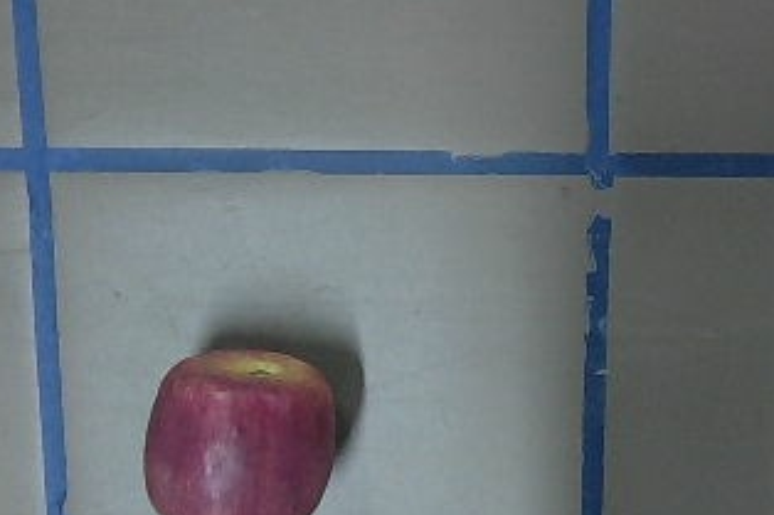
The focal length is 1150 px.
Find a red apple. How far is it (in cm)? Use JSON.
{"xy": [240, 444], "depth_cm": 44.3}
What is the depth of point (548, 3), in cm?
47.3
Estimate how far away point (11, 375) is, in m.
0.507
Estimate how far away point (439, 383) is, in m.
0.510
